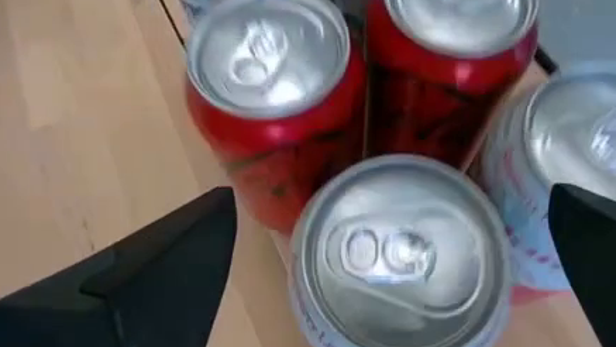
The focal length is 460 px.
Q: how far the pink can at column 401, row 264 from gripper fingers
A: Distance is 18 mm.
